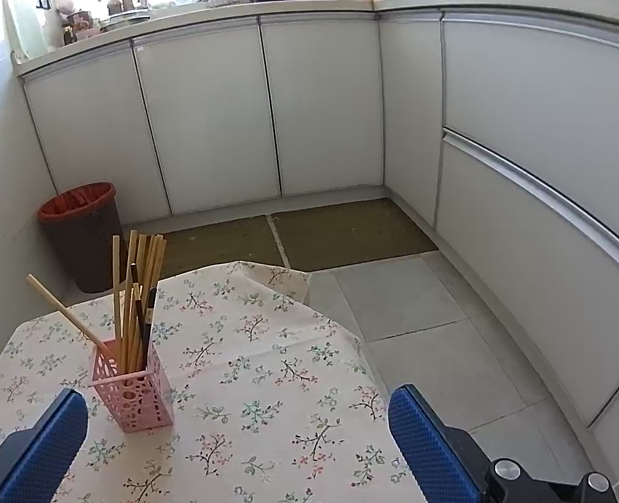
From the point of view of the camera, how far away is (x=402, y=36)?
3.276 ft

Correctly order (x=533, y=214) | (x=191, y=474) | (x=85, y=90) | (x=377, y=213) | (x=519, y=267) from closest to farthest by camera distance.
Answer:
(x=191, y=474)
(x=533, y=214)
(x=519, y=267)
(x=85, y=90)
(x=377, y=213)

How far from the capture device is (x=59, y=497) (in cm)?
29.4

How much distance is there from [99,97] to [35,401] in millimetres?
982

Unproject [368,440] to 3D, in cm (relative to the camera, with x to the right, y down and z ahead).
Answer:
(7.5, 21.0, 38.6)

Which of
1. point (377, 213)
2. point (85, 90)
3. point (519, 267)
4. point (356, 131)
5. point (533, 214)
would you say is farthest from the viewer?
point (377, 213)

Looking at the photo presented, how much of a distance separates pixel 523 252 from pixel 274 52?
92.0cm

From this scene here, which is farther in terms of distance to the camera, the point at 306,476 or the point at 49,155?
the point at 49,155

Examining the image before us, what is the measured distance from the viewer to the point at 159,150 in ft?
3.813

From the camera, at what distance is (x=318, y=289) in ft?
3.444

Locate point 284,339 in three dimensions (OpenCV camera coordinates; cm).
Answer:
(-3.5, 12.7, 53.0)

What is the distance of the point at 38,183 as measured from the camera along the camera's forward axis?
3.238 feet

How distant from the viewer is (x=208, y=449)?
0.376m

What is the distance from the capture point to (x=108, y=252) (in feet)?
3.409

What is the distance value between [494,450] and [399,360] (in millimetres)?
306

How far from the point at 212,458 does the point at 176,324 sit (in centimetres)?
24.5

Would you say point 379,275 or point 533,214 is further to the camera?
point 379,275

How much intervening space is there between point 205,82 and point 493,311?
108.1cm

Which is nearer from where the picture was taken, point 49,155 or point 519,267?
point 519,267

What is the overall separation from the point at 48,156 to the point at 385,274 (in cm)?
118.4

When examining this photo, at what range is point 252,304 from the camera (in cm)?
59.1

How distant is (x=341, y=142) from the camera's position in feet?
4.318

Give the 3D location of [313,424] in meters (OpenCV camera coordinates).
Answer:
(0.011, 0.200, 0.407)
